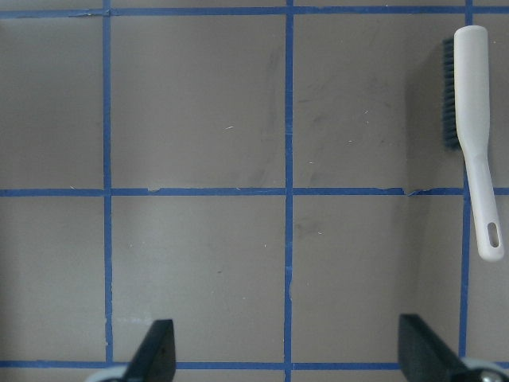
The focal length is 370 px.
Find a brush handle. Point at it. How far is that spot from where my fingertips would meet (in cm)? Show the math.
Where the fingertips would meet: at (283, 325), depth ~ 16.0 cm
Brush handle: at (471, 39), depth ~ 43.2 cm
Ahead = object depth - fingertip depth = 43.2 - 16.0 = 27.2 cm
Right of the fingertips ~ 24.1 cm
Down from the fingertips ~ -23.7 cm
Total distance = sqrt(ahead**2 + right**2 + down**2) = sqrt(27.2**2 + 24.1**2 + (-23.7)**2) = 43.4 cm
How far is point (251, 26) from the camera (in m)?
0.487
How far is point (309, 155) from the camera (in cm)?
49.3
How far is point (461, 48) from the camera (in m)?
0.435
